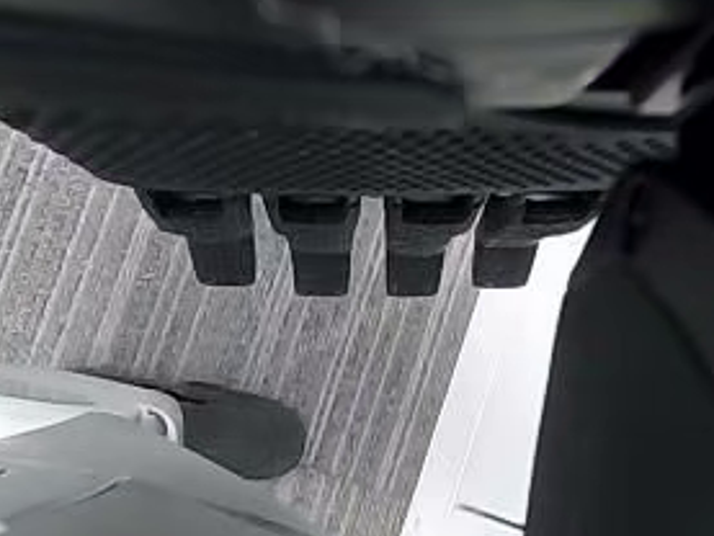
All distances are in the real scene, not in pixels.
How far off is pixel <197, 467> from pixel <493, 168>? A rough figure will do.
12 centimeters
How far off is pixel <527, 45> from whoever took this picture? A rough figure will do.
5 centimeters
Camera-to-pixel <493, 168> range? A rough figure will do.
8 centimeters
